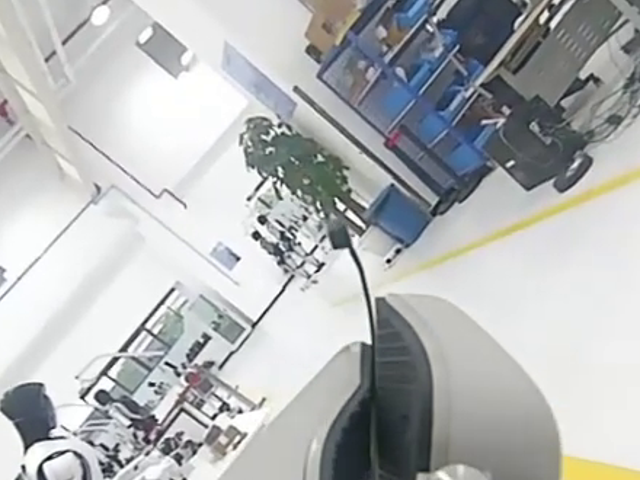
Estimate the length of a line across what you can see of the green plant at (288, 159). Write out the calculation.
Physical size: about 106.9 cm
Endpoints: (243, 132), (351, 197)
Apparent size = sqrt((351 - 243)^2 + (197 - 132)^2) = 126 px
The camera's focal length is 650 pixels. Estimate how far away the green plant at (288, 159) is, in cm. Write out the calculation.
Distance from the camera = focal length * physical size / apparent size = 650 * 106.9 / 126 = 551.5 cm
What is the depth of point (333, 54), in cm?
490.0
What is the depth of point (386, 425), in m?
0.114
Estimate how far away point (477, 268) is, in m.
3.877
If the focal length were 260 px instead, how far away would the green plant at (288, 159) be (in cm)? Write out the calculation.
Distance from the camera = focal length * physical size / apparent size = 260 * 106.9 / 126 = 220.6 cm
